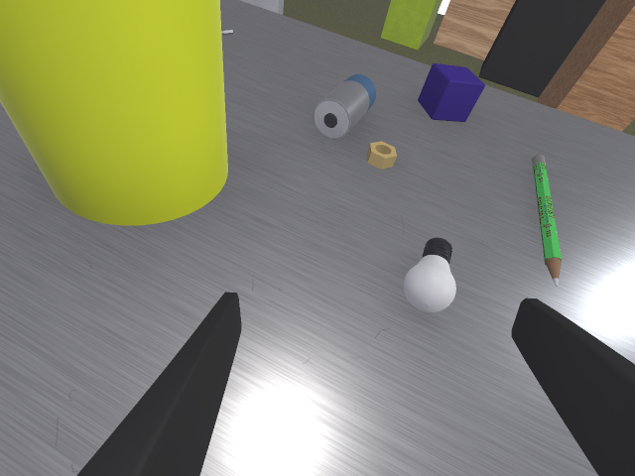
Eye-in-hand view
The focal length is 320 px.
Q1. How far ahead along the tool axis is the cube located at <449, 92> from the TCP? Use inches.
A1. Approx. 6.9 in.

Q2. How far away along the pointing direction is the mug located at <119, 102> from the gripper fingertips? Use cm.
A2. Approx. 2.1 cm.

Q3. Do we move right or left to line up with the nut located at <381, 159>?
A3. Right.

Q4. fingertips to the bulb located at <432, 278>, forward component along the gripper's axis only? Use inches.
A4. Approx. 0.7 in.

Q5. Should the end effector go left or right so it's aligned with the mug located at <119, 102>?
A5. Left.

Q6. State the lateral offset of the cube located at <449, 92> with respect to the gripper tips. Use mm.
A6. Right: 75 mm.

